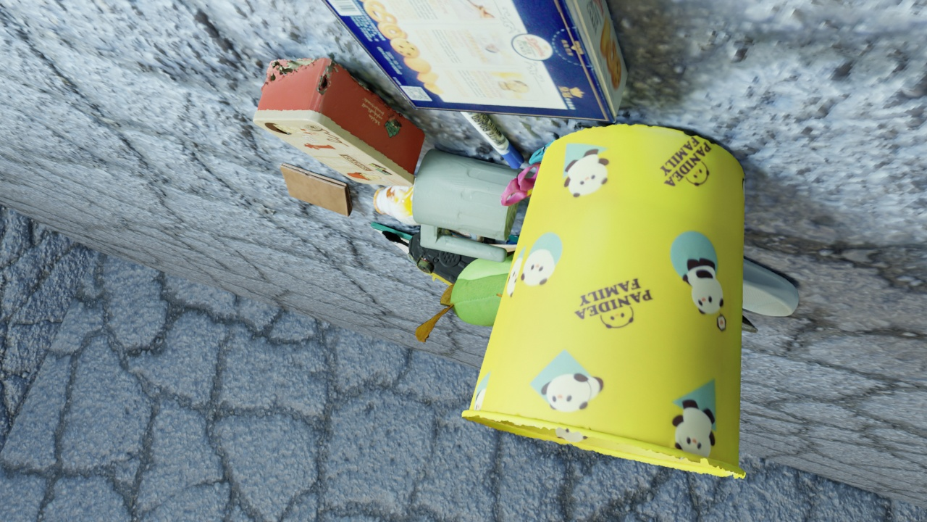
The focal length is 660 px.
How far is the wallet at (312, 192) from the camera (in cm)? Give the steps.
Edge pixels: (284, 178), (351, 201)
True size: about 10.7 cm
Size in the image = sqrt((351 - 284)^2 + (201 - 178)^2) = 71 px
Depth = focal length * true size / size in the image = 660 * 10.7 / 71 = 99.5 cm
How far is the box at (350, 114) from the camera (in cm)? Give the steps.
Edge pixels: (265, 76), (417, 163)
True size: about 17.4 cm
Size in the image = sqrt((417 - 265)^2 + (163 - 76)^2) = 175 px
Depth = focal length * true size / size in the image = 660 * 17.4 / 175 = 65.6 cm
